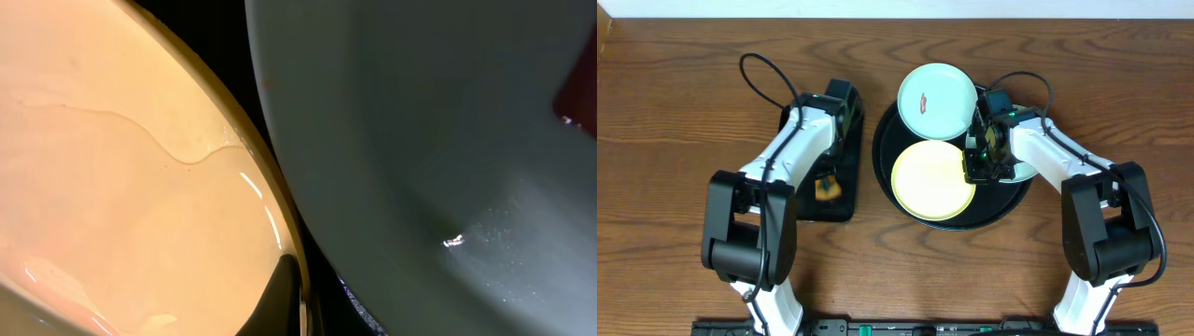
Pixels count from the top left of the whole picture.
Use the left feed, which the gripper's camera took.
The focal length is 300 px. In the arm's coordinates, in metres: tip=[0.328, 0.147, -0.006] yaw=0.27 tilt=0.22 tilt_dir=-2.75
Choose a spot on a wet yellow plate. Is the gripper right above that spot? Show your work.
Wet yellow plate: at (121, 159)
Where the gripper would land: (299, 262)
Gap right in the picture ≈ -0.065 m
Gap up in the picture ≈ 0.029 m
Picture right, in the arm's axes = (cos(yaw), sin(yaw)) = (cos(0.27), sin(0.27)) = (0.964, 0.267)
Picture up, in the arm's axes = (-sin(yaw), cos(yaw)) = (-0.267, 0.964)
Move = gap right · picture right + gap up · picture up = -0.065 · (0.964, 0.267) + 0.029 · (-0.267, 0.964) = (-0.070, 0.011) m
New position = tip + move = (0.328, 0.147) + (-0.070, 0.011) = (0.258, 0.158) m
Length of the move = √((-0.070)² + 0.011²) = 0.071 m
Lined up (within 0.02 m)? 0.071 ≥ 0.02, so no
